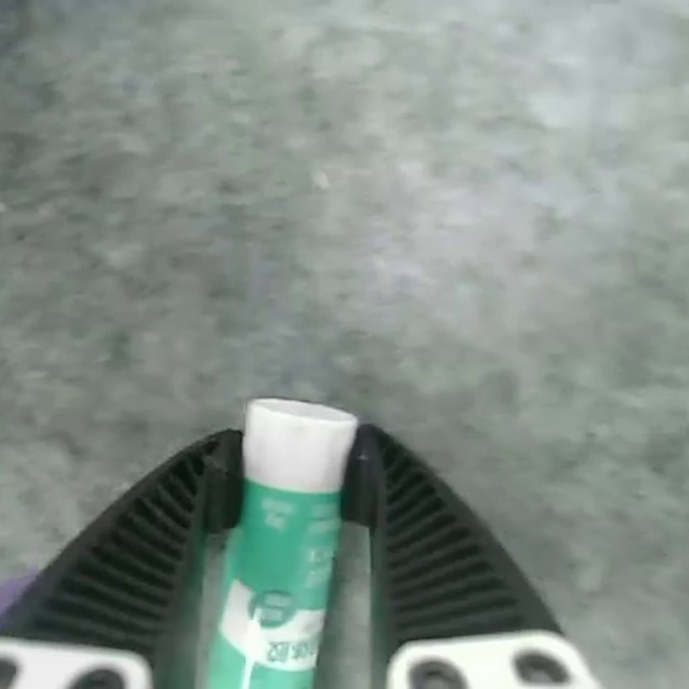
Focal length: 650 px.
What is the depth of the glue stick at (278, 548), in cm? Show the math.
Physical size ≈ 2.0 cm
Edge pixels: (229, 541), (334, 557)
Apparent size = √((334 - 229)² + (557 - 541)²) = 106 px
Distance from the camera = focal length × physical size / apparent size = 650 × 2.0 / 106 = 12.3 cm
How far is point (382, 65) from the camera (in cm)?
12.3
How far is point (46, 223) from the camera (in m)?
0.140
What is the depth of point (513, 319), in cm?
11.7
